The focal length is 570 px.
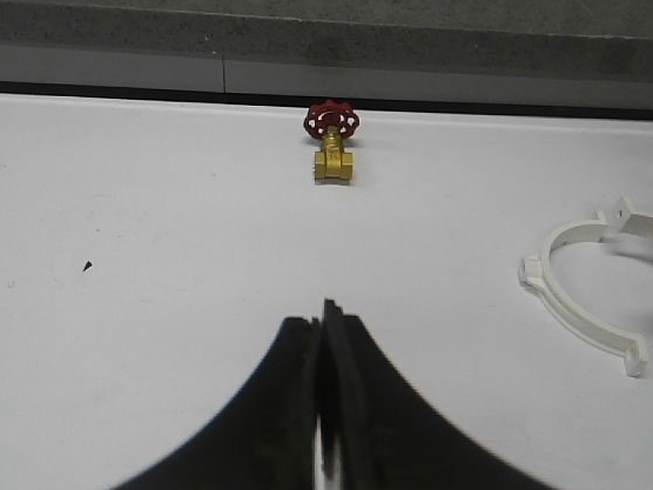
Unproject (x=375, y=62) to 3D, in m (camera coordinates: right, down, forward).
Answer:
(0.048, -0.178, 0.558)

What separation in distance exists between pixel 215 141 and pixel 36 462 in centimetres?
31.1

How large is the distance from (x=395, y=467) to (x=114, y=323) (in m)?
0.356

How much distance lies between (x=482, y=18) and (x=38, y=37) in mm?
415

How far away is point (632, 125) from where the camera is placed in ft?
1.982

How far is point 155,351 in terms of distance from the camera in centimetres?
37.8

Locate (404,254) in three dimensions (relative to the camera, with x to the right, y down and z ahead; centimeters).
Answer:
(6.2, 0.7, 45.7)

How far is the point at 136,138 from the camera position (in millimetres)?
534

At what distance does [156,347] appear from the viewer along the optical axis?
0.381 meters

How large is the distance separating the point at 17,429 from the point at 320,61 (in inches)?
15.71

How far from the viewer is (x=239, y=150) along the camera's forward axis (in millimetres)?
533

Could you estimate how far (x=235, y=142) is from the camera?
1.774 ft

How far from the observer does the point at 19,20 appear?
0.514m

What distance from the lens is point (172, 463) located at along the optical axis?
69mm

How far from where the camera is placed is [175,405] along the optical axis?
0.353 metres

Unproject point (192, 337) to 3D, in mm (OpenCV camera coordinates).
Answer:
(-90, 62, 388)

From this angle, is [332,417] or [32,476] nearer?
[332,417]

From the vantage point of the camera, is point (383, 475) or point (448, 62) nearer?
point (383, 475)

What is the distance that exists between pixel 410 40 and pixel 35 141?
357mm

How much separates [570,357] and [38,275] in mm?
376

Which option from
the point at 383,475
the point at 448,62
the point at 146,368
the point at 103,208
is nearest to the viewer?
the point at 383,475

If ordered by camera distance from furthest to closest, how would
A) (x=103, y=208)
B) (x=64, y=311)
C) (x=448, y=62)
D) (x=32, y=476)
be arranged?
(x=448, y=62)
(x=103, y=208)
(x=64, y=311)
(x=32, y=476)
